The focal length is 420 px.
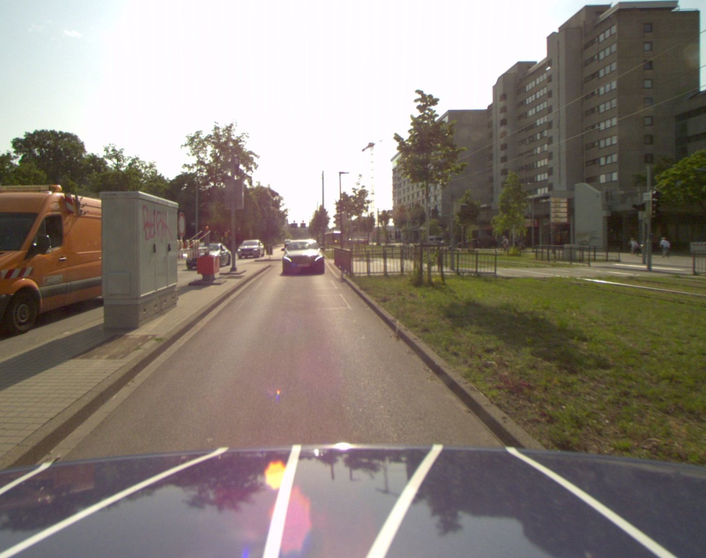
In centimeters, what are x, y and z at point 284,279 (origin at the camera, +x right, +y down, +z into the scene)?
(-288, -1, 1637)

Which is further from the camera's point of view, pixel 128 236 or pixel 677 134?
pixel 677 134

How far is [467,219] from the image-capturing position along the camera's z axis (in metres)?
42.3

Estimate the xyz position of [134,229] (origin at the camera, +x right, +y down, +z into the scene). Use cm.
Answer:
(-342, -75, 600)

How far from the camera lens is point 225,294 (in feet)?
37.0

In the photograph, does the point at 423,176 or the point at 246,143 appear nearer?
the point at 423,176

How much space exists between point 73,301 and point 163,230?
8.43 ft

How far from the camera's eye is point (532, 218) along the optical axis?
65.2m

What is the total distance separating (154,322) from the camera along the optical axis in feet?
23.1

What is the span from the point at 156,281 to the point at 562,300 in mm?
9471

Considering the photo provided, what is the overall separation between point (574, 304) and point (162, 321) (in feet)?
29.7

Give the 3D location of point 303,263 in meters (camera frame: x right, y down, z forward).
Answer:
(-2.19, -0.65, 17.12)

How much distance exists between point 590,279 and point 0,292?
17.5 meters

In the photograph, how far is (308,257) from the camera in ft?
59.6

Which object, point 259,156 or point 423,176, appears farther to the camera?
point 259,156

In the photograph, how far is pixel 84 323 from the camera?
26.3 feet

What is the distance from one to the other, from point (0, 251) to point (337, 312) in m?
6.85

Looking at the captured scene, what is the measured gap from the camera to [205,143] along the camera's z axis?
229ft

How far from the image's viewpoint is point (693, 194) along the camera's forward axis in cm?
4220

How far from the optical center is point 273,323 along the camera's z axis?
7.91m

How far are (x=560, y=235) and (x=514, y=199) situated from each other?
4350cm

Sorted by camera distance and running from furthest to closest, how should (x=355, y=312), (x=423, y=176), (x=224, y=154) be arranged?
1. (x=224, y=154)
2. (x=423, y=176)
3. (x=355, y=312)

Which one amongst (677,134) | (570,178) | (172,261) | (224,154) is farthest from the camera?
(570,178)
